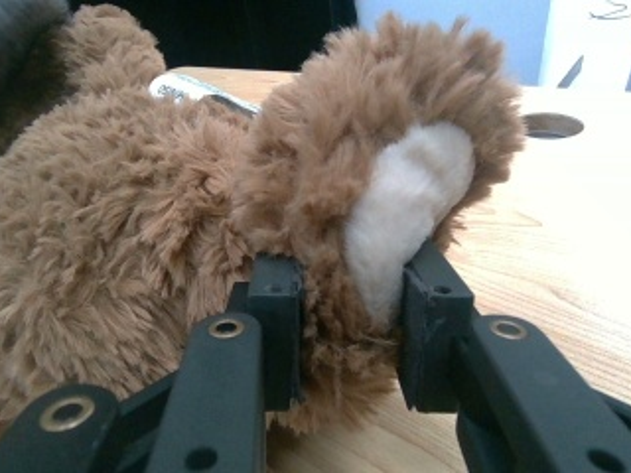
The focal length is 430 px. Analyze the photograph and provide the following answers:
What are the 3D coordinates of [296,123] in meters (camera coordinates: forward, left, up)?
(0.088, 0.004, 0.023)

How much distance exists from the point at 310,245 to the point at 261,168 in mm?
19

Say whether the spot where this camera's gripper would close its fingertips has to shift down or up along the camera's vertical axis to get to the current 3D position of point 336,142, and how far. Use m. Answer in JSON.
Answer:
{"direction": "up", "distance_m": 0.025}

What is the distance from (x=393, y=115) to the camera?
0.085 m

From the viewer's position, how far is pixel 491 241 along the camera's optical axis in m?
0.234

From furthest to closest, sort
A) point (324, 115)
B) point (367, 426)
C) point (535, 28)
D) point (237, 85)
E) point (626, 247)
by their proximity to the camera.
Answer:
point (535, 28)
point (237, 85)
point (626, 247)
point (367, 426)
point (324, 115)

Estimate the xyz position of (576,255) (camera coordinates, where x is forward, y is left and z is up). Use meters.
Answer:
(0.217, -0.131, -0.009)

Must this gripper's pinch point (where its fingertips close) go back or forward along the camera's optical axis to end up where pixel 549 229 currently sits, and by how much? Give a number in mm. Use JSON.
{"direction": "forward", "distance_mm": 124}

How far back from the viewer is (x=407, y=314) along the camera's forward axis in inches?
3.35

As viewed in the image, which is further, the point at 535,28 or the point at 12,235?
the point at 535,28

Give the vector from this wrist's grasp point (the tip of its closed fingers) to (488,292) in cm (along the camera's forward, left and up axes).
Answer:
(9.2, -7.5, -2.0)

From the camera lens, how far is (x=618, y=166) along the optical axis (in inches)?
10.94

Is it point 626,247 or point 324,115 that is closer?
point 324,115

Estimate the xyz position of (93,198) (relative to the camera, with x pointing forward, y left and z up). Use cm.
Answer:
(9.8, 5.2, 0.9)

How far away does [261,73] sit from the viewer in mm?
579

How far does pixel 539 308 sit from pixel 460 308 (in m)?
0.140

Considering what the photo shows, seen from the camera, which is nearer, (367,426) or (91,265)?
(91,265)

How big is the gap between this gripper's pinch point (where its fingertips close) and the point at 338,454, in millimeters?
80

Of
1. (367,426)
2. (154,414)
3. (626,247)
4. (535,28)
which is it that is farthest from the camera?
(535,28)

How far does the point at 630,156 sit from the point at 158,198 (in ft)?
1.021

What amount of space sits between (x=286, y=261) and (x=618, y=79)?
76.43 inches

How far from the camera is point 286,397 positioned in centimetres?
8.1

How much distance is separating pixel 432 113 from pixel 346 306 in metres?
0.042

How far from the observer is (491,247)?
0.755 ft

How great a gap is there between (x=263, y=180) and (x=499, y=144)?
49mm

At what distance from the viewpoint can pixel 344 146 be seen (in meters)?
0.086

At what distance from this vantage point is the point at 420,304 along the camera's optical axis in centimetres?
7.8
